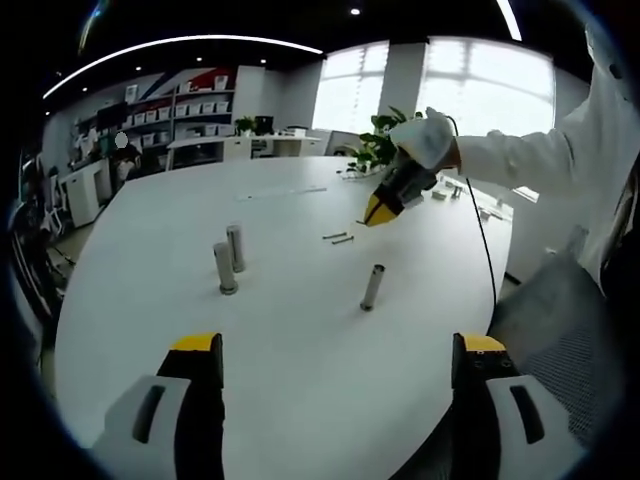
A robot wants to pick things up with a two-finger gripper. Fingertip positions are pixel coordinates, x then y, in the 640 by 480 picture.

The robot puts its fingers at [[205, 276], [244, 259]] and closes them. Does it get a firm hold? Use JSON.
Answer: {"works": true}

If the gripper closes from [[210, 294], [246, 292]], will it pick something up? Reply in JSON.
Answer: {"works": false, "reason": "misses"}

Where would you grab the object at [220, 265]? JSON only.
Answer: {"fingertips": [[209, 271], [240, 265]]}

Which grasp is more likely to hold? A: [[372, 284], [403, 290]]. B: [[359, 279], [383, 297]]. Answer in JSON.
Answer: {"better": "B", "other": "finger_hits_object"}

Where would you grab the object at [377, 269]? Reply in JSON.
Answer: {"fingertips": [[356, 281], [389, 293]]}

